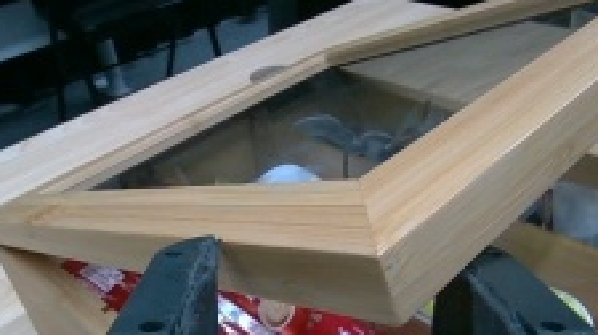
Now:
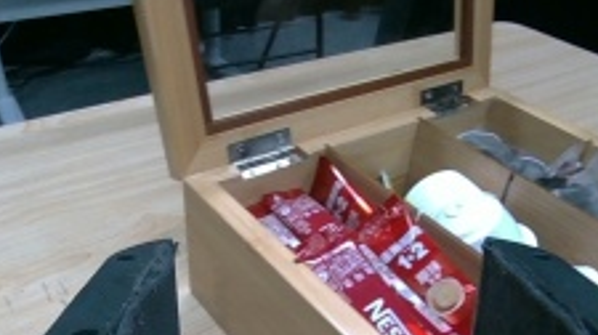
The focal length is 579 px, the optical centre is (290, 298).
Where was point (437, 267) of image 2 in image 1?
hidden
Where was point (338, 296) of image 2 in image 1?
out of view
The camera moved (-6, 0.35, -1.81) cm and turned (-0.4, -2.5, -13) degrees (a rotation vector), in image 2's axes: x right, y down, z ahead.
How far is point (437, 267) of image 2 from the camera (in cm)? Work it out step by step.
Same point in image 1: hidden, so can't triangulate
Estimated depth ≈ 24.3 cm
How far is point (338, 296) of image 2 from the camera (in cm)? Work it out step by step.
Same point in image 1: out of view, so can't triangulate
Estimated depth ≈ 21.9 cm
